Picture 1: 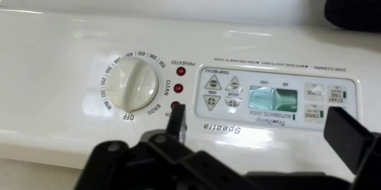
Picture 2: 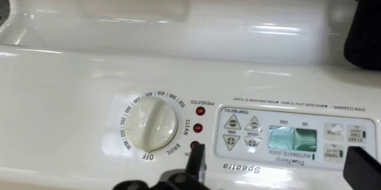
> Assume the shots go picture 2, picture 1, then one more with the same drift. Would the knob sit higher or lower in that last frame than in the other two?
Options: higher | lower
higher
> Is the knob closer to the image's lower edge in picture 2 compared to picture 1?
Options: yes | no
yes
